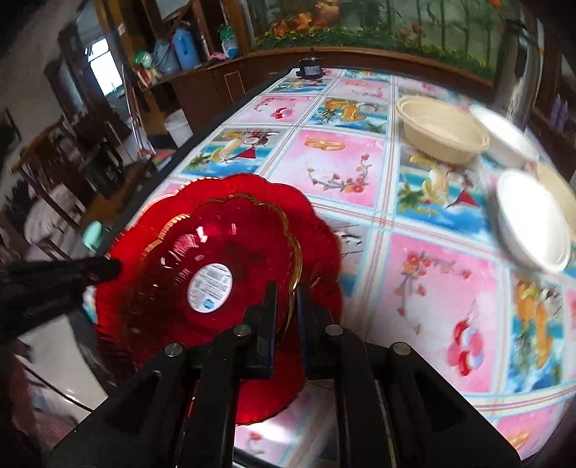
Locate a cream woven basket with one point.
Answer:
[439,133]

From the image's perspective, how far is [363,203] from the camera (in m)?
0.20

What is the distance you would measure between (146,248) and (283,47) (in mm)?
1375

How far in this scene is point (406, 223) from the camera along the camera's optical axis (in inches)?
7.26

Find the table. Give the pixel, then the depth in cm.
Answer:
[360, 173], 23.0 cm

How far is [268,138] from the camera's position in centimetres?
30.1

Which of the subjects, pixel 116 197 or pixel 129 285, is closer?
pixel 129 285

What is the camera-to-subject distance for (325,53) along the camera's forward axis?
35.52 inches

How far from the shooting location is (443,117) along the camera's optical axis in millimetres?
245

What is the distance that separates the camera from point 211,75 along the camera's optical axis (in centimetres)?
108.0

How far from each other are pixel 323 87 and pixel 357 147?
0.26 metres

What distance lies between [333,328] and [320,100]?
408 millimetres

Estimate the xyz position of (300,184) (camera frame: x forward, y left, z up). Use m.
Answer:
(0.233, -0.017, 0.055)

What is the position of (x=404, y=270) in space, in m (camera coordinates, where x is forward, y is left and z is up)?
(0.160, -0.097, -0.029)

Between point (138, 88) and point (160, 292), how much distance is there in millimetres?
2148

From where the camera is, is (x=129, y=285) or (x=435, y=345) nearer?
(x=435, y=345)

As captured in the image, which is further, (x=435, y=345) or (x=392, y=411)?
(x=435, y=345)

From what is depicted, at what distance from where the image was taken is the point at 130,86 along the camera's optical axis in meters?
1.29

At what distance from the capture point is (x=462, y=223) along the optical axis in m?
0.17
